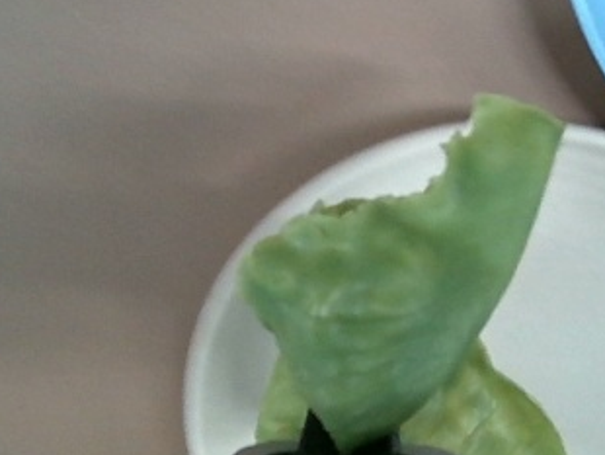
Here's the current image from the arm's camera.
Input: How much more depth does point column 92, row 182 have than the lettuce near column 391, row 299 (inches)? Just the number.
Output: 4
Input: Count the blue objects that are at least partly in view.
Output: There is one blue object, partly visible at the edge of the photo.
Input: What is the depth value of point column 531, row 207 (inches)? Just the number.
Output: 6
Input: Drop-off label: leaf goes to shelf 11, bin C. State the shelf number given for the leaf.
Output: Shelf 11
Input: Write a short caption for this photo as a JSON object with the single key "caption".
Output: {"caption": "A torn green leaf held above a white plate"}
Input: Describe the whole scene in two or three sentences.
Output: A torn green leaf, which looks like lettuce, is held up close to the camera by a dark gripper at the bottom edge. Below it is a white plate with more green leaf on it, resting on a plain brownish surface. Part of a bright blue object shows in the top right corner.
